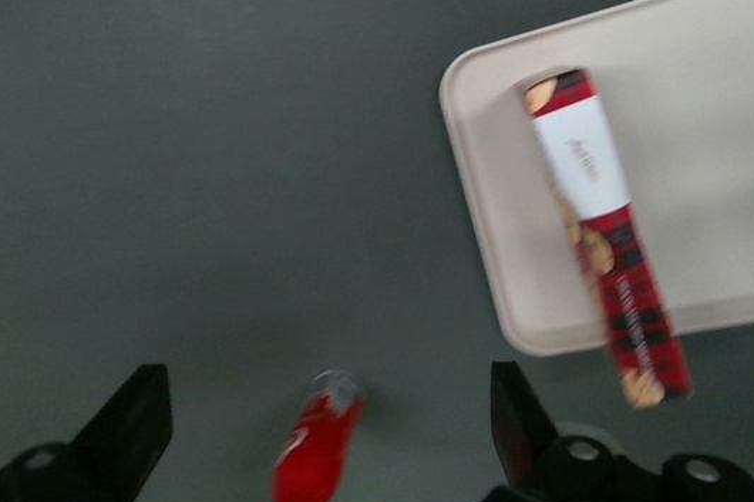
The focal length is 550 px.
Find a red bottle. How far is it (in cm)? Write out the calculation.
Position in the image: (313, 452)
Opposite edges: (287, 439), (345, 458)
Size in the image = √((345 - 287)² + (458 - 439)²) = 61 px
True size ≈ 5.0 cm
Depth = focal length × true size / size in the image = 550 × 5.0 / 61 = 45.1 cm
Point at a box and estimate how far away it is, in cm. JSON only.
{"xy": [605, 231], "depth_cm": 37.3}
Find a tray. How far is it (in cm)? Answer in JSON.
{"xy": [747, 68], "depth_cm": 38.5}
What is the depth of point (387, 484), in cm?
52.5
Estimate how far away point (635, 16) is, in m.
0.39
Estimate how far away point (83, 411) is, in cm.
57.5
